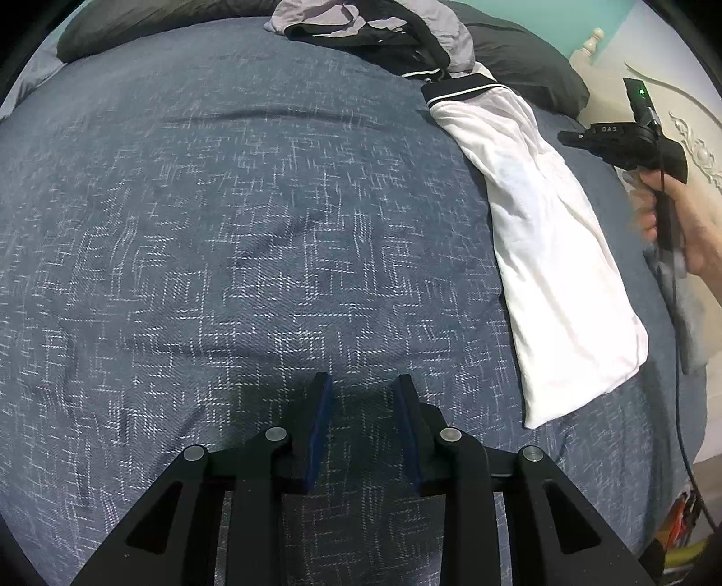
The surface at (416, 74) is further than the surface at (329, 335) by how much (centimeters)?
15.9
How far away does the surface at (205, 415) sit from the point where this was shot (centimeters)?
12.4
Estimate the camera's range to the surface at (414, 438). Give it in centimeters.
8.3
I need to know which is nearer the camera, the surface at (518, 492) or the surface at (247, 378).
surface at (518, 492)
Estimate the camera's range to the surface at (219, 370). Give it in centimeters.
13.5
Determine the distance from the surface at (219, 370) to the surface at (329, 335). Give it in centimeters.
6.7
